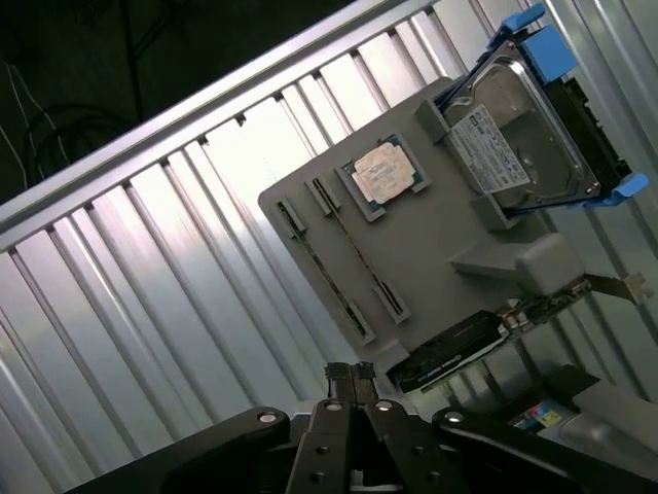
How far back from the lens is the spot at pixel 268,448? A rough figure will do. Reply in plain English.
4 in, roughly.
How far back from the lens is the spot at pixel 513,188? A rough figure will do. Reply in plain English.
12 in, roughly.
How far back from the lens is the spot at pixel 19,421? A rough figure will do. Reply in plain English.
14 in, roughly.
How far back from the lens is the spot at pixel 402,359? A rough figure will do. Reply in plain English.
13 in, roughly.
